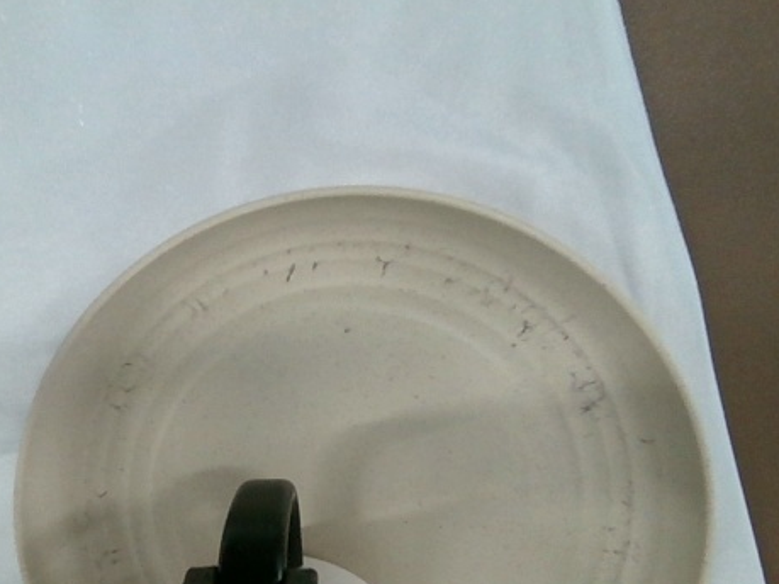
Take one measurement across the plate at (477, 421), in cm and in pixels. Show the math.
Real size: about 22.6 cm
Opposite edges: (32, 408), (707, 491)
Apparent size = sqrt((707 - 32)^2 + (491 - 408)^2) = 680 px
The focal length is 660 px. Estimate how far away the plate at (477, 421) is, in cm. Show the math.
Depth = focal length * real size / apparent size = 660 * 22.6 / 680 = 21.9 cm
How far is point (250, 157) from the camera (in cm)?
21.8
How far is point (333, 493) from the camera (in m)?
0.23
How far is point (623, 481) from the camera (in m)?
0.22
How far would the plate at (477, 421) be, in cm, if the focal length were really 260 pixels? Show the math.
Depth = focal length * real size / apparent size = 260 * 22.6 / 680 = 8.6 cm
